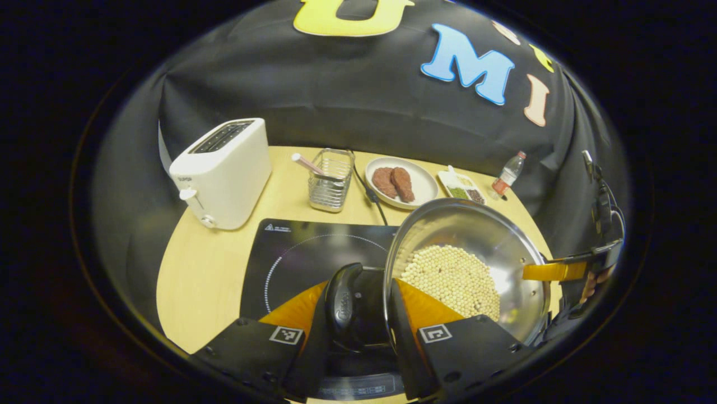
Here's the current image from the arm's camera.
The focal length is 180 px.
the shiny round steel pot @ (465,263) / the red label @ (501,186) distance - 51.8cm
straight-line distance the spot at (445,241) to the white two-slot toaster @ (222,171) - 34.7cm
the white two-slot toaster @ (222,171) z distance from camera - 20.8cm
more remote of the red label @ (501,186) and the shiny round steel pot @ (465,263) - the red label
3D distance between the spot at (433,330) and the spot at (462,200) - 20.5cm
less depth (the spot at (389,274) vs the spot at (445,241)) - the spot at (389,274)
